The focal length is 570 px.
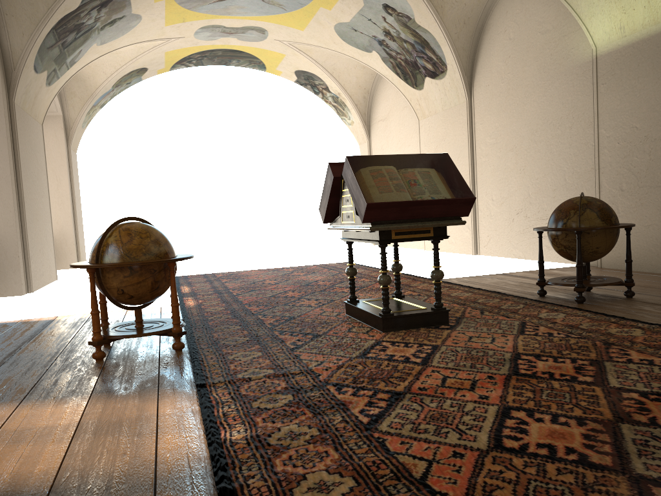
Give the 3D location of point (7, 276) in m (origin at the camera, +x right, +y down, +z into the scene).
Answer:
(-6.88, 0.37, 12.19)

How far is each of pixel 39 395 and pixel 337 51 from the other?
16.5m

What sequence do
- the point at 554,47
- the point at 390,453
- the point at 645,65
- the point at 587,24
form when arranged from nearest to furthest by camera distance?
the point at 390,453
the point at 645,65
the point at 587,24
the point at 554,47

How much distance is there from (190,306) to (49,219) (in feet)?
27.6

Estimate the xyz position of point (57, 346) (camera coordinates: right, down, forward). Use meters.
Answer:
(-3.18, 1.01, 6.65)

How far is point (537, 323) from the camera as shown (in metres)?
6.21

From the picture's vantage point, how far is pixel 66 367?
5639 mm

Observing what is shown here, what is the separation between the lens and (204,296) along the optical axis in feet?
33.5

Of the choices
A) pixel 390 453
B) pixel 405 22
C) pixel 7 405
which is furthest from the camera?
pixel 405 22

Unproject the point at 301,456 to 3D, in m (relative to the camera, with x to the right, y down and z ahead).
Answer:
(-0.16, 1.08, 3.14)

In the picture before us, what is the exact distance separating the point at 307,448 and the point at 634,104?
377 inches

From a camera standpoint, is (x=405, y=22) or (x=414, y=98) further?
(x=414, y=98)

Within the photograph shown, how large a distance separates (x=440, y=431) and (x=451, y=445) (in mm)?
230

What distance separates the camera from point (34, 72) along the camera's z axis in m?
13.2

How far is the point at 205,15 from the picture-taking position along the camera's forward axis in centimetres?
1695

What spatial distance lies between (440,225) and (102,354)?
3.75 m

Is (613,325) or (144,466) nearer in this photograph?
(144,466)

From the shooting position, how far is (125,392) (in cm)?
462

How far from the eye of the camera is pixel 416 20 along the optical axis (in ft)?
48.5

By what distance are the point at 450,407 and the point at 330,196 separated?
12.5 ft

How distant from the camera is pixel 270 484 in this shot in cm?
282

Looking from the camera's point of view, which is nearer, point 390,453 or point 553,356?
point 390,453

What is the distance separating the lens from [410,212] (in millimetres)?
6026
